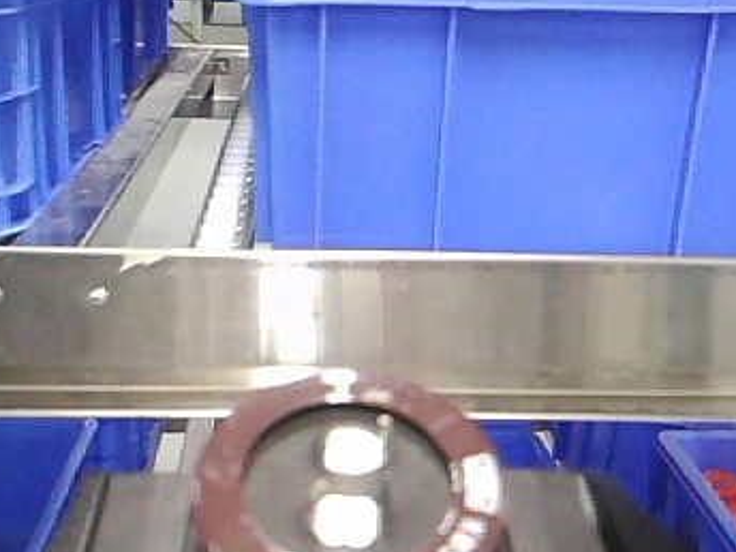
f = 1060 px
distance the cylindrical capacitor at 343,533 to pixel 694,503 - 101.9 centimeters.
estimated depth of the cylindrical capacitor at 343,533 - 9.4 centimeters.
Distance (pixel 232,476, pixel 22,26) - 54.2 centimeters.
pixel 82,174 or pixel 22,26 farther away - Pixel 82,174.
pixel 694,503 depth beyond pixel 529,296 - 46.4 centimeters.
